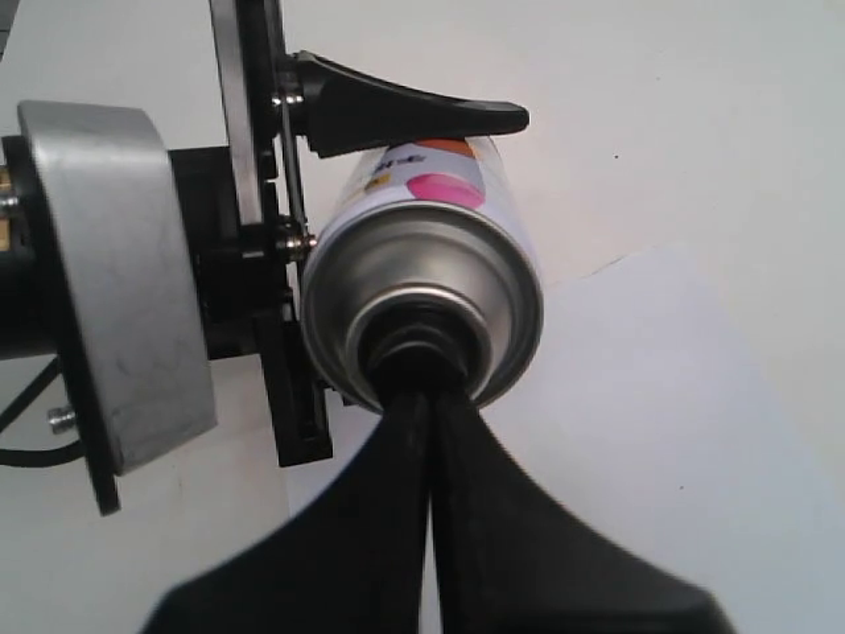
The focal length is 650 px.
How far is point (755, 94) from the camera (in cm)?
37.4
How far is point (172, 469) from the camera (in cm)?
33.3
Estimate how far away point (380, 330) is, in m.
0.143
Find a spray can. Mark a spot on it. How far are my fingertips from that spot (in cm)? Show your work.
Where the fingertips would meet: at (430, 474), depth ≈ 12.0 cm
Spray can: at (424, 234), depth ≈ 15.1 cm
Forward = object depth - fingertip depth = 15.1 - 12.0 = 3.1 cm
Right of the fingertips ≈ -0.1 cm
Down from the fingertips ≈ -4.7 cm
Distance = √(forward² + right² + down²) = √(3.1² + (-0.1)² + (-4.7)²) = 5.6 cm
